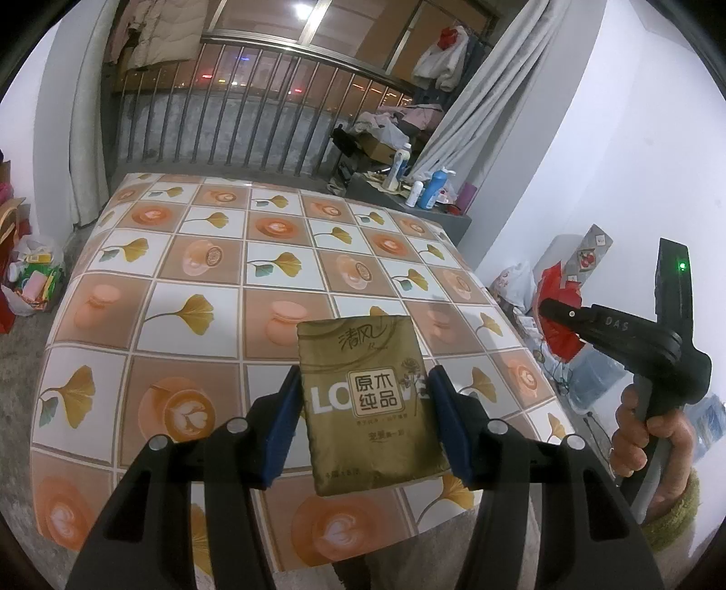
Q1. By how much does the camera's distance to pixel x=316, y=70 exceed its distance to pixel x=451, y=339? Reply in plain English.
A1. Just about 1.18 meters.

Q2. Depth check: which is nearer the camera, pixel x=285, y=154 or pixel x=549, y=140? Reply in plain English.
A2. I'd say pixel x=549, y=140.

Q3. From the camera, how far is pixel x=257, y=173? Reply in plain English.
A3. Its depth is about 1.87 meters.

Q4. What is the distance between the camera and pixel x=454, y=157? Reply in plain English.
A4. 1.30 meters, roughly.

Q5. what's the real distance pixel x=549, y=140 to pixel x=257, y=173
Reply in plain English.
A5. I'd say 1.95 meters.

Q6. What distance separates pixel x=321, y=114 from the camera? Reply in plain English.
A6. 1.82 meters or so.

